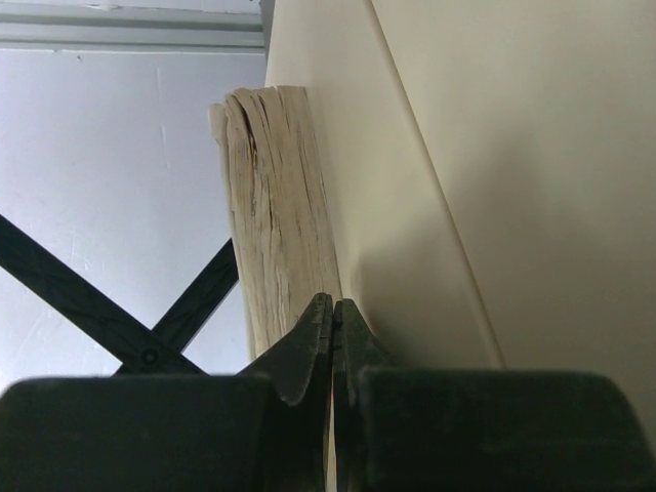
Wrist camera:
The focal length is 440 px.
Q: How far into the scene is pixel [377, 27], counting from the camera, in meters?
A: The camera is 0.114 meters from pixel [377, 27].
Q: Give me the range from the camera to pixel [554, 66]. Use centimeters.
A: Maybe 6.2 centimeters.
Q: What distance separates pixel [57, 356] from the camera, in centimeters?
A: That's 43.5 centimeters.
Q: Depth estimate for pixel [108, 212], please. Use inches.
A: About 17.7 inches from the camera.
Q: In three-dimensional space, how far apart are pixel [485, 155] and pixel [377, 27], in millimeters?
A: Best guess: 55 millimeters.
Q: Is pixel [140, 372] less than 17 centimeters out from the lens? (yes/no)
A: No.
